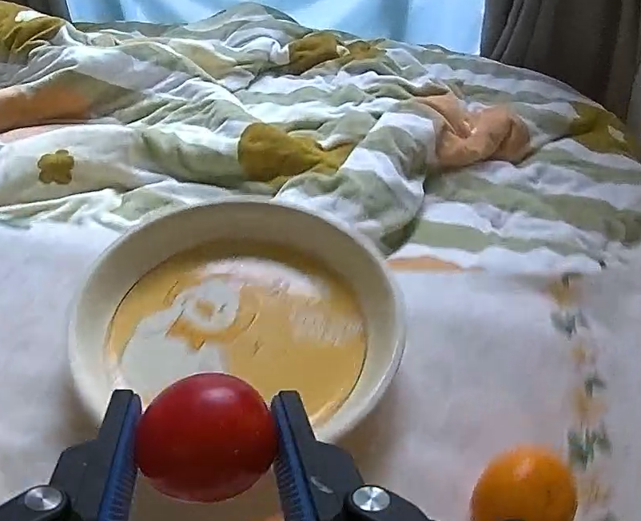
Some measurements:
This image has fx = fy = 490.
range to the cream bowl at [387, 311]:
0.291 m
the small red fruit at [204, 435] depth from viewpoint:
0.097 m
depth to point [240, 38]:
1.057 m
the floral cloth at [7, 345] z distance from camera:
0.281 m
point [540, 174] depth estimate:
0.787 m
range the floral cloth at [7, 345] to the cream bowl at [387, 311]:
0.252 m
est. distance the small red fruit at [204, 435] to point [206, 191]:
0.641 m
